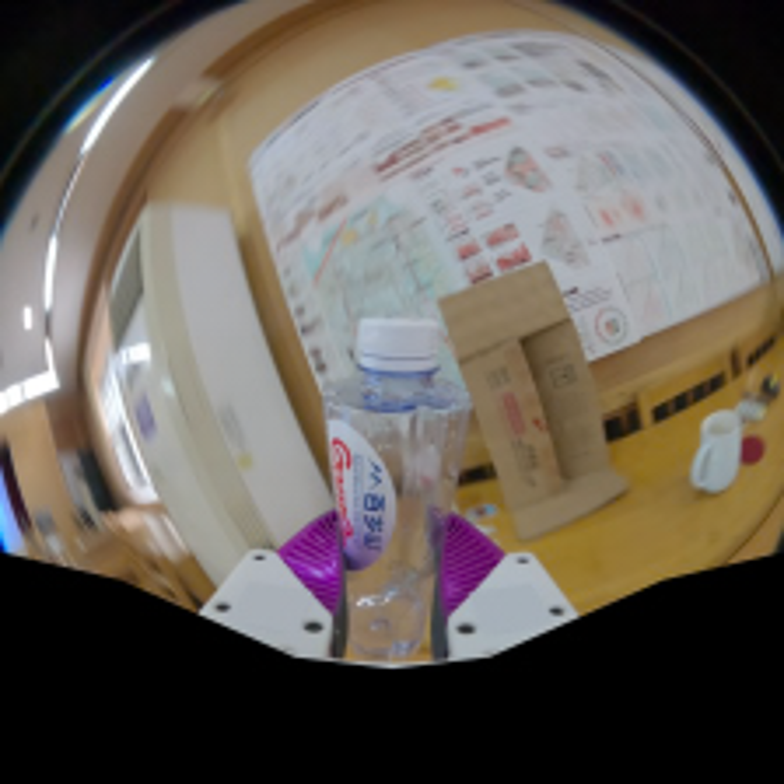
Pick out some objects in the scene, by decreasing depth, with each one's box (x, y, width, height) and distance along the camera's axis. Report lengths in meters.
- white air conditioner: [108, 203, 224, 381]; 0.648 m
- brown cardboard box: [441, 262, 185, 277]; 0.454 m

